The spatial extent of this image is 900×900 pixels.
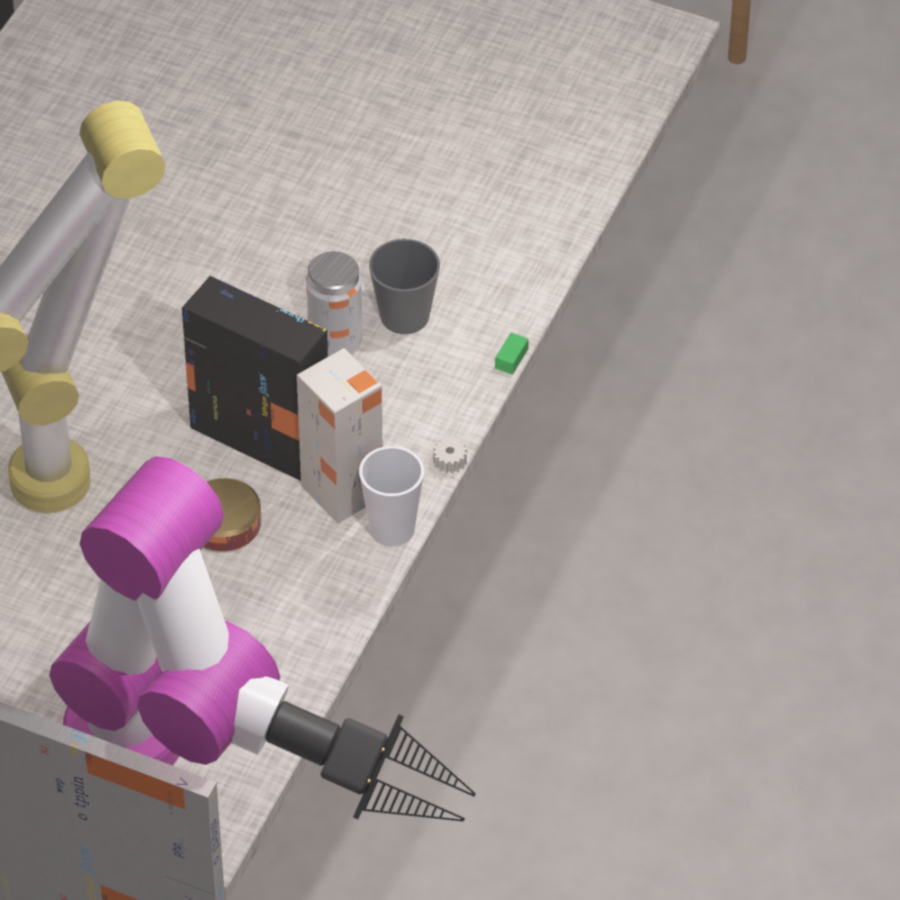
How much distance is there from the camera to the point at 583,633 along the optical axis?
519.1 cm

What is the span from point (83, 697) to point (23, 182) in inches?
34.88

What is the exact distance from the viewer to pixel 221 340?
4.301 meters

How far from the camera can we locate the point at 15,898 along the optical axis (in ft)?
13.700

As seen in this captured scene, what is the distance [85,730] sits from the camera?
4.142 metres

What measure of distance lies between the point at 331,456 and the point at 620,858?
0.914m

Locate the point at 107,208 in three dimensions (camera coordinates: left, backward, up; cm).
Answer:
(35.7, -405.7, 25.2)

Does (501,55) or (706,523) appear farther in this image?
(706,523)

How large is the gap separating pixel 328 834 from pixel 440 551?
48.5 centimetres

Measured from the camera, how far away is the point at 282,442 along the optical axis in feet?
14.350

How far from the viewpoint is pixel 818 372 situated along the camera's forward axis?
5488mm

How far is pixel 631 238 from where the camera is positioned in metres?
5.653

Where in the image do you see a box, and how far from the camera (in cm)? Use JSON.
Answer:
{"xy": [337, 431], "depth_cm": 424.8}

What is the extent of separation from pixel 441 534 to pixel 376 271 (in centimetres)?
83.7

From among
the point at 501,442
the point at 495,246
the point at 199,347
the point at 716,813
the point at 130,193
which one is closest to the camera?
the point at 130,193

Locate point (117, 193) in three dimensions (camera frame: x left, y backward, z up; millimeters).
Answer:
(345, -4043, 266)

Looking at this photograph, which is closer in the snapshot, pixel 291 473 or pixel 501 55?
pixel 291 473

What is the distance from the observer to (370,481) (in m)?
4.324
